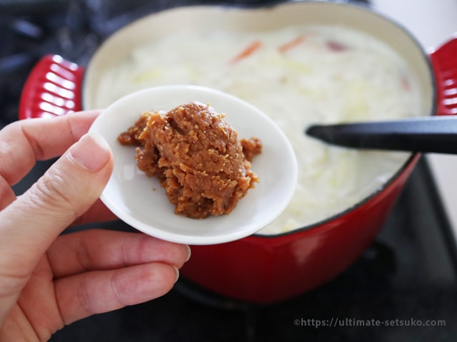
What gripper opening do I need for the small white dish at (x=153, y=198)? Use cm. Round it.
For the small white dish at (x=153, y=198), the width is 10 cm.
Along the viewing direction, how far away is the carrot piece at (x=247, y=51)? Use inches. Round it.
The z-distance from the camera to the carrot piece at (x=247, y=51) is 19 in.
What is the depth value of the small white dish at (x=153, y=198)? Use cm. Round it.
The small white dish at (x=153, y=198) sits 34 cm from the camera.
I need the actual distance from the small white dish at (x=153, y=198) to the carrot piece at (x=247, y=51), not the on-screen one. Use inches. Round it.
The direct distance between the small white dish at (x=153, y=198) and the carrot piece at (x=247, y=51) works out to 7 in.
